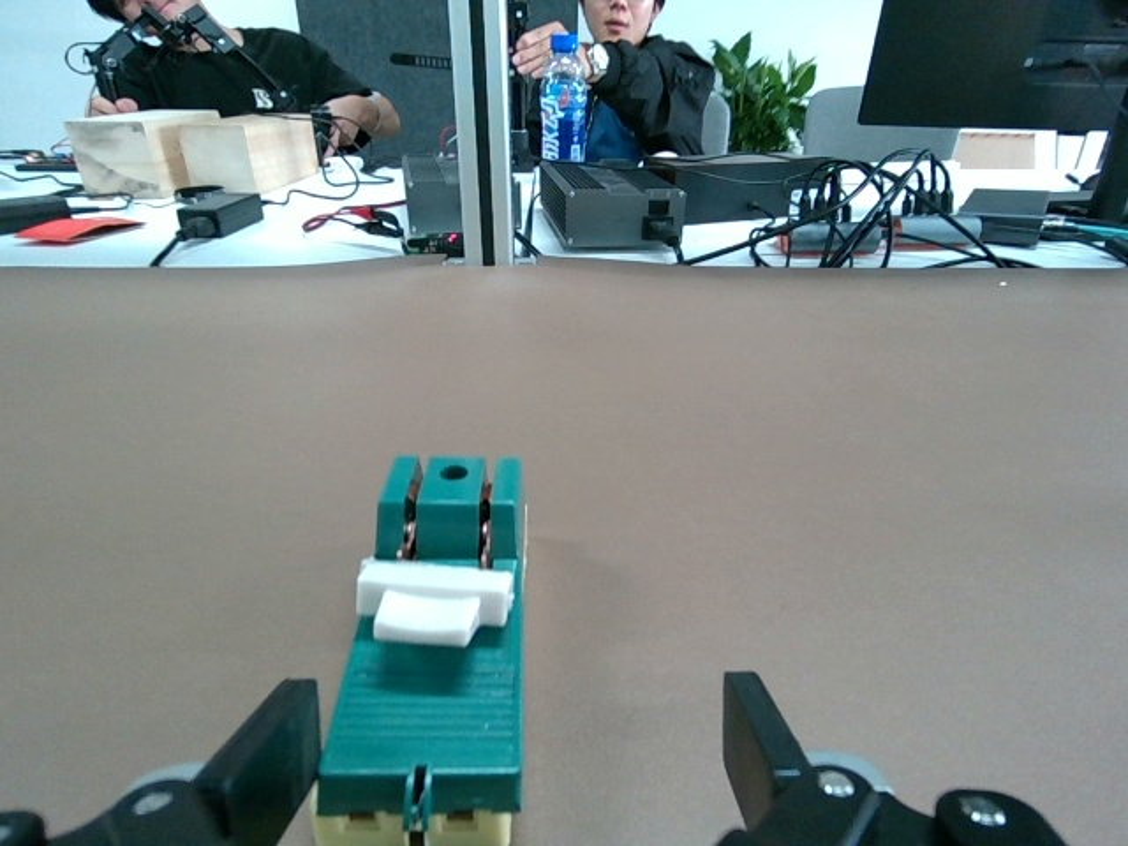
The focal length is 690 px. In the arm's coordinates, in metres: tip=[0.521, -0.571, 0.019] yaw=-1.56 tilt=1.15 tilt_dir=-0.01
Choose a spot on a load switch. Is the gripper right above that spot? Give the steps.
Load switch: at (432, 688)
Spot straight below the gripper: (526, 688)
Error right in the image ≈ -0.021 m
Error up in the image ≈ -0.004 m
Image right, in the arm's axes = (cos(yaw), sin(yaw)) = (cos(-1.56), sin(-1.56)) = (0.011, -1.000)
Image up, in the arm's axes = (-sin(yaw), cos(yaw)) = (1.000, 0.011)
Move = error right × image right + error up × image up = -0.021 × (0.011, -1.000) + (-0.004) × (1.000, 0.011) = (-0.004, 0.021) m
Target = tip + move = (0.521, -0.571) + (-0.004, 0.021) = (0.517, -0.550) m
Length of the move = √((-0.004)² + 0.021²) = 0.021 m
Lined up (within 0.02 m)? 0.021 ≥ 0.02, so no
